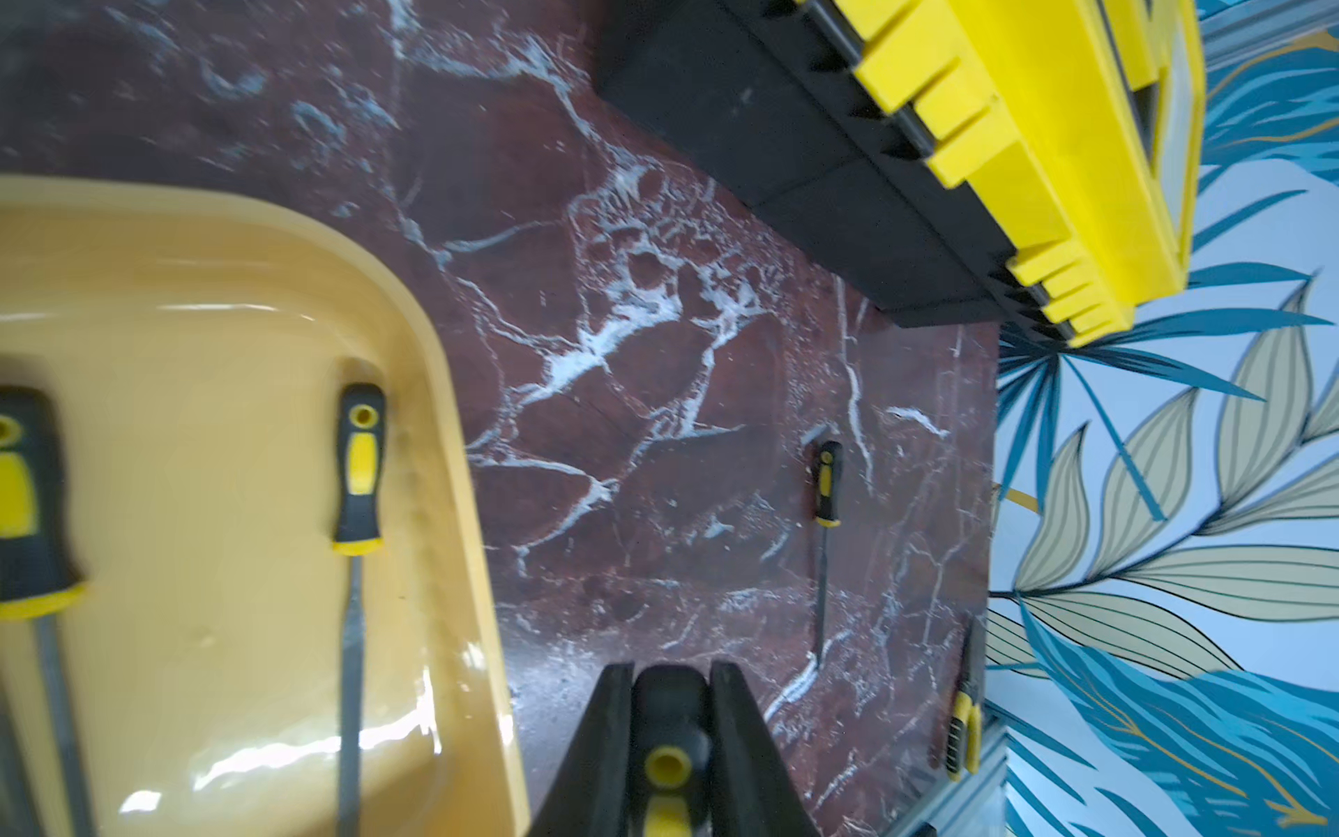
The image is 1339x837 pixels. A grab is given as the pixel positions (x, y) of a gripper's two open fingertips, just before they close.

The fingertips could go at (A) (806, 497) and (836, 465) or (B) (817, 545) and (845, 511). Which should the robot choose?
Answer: A

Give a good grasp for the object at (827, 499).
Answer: [[822, 428], [822, 535]]

